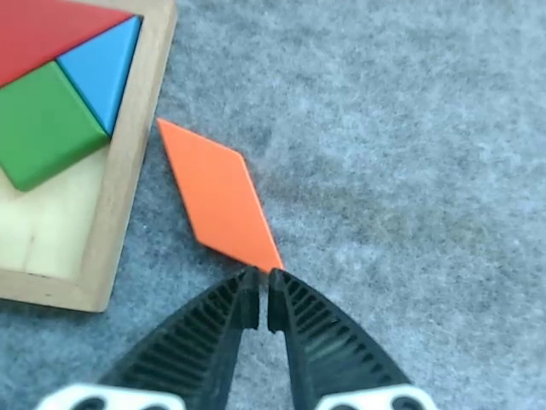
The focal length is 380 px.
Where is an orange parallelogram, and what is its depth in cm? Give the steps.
Location: (217, 192)
Opposite edges: (184, 206), (252, 182)
Size in pixels = √((252 - 184)² + (206 - 182)²) = 72 px
Real size ≈ 2.5 cm
Distance = focal length × real size / size in pixels = 380 × 2.5 / 72 = 13.2 cm
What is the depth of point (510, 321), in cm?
14.7
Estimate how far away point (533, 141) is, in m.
0.163
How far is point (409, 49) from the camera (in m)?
0.167
